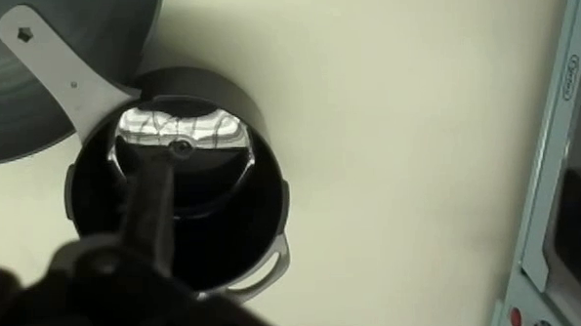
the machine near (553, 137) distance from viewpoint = 43.5 centimetres
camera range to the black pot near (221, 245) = 43.3 centimetres
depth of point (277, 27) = 43.3 centimetres
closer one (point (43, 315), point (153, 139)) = point (43, 315)
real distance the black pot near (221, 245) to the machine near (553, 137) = 20.5 centimetres
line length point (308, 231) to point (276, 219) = 9.9 centimetres
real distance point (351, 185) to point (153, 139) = 13.3 centimetres
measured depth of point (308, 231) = 49.1 centimetres
